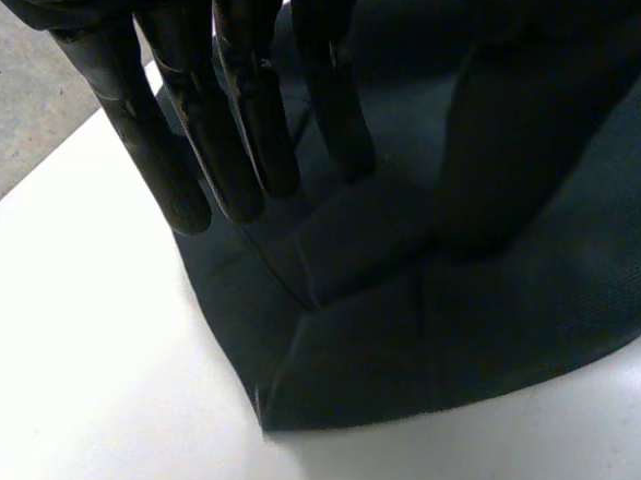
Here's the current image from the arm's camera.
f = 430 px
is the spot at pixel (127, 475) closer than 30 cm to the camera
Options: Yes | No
Yes
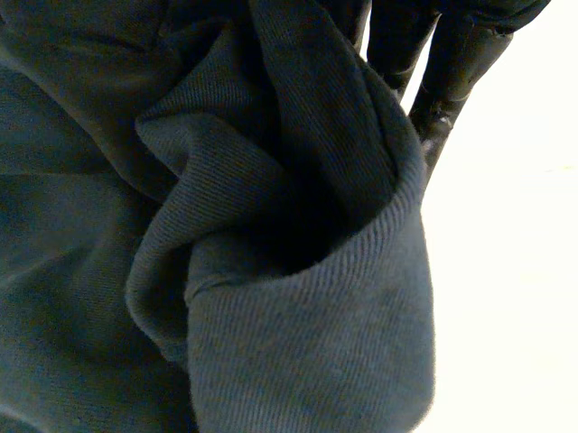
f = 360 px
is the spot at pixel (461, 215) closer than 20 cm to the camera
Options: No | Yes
No
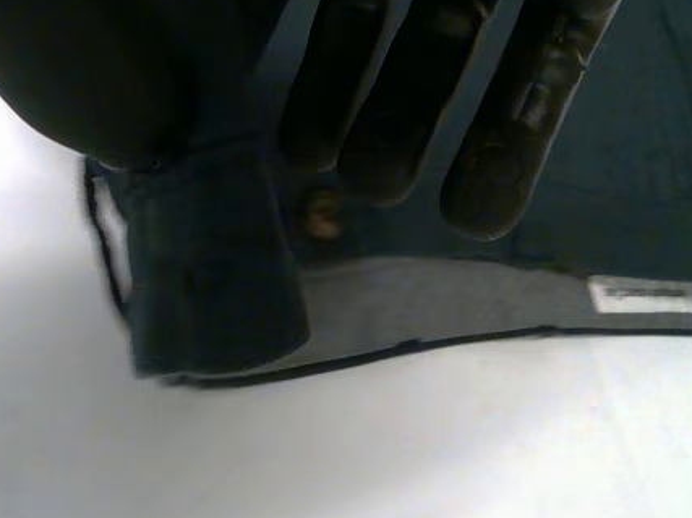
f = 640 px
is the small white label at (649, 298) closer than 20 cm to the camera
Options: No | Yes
No
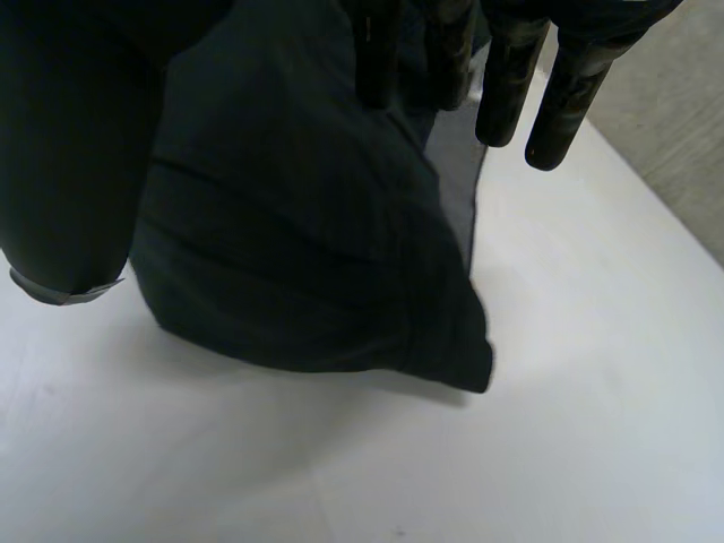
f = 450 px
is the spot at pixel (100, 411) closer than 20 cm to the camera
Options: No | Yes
Yes
